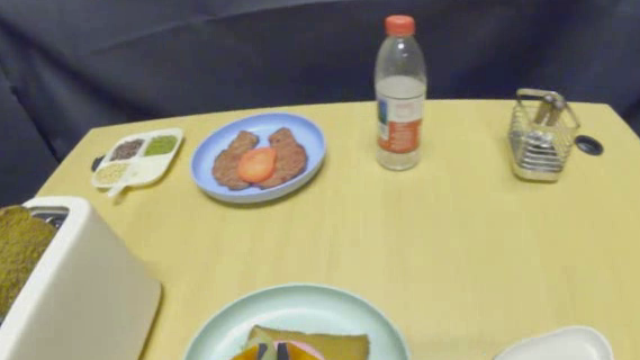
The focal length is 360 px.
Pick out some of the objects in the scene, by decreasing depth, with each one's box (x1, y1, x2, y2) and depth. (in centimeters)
blue plate: [190, 112, 326, 204], 57.1 cm
brown meat patty: [211, 130, 260, 190], 53.7 cm
brown meat patty: [258, 127, 307, 189], 53.3 cm
red tomato slice: [236, 146, 276, 183], 51.7 cm
clear plastic bottle: [375, 15, 427, 171], 39.2 cm
metal wire basket: [508, 89, 580, 181], 34.7 cm

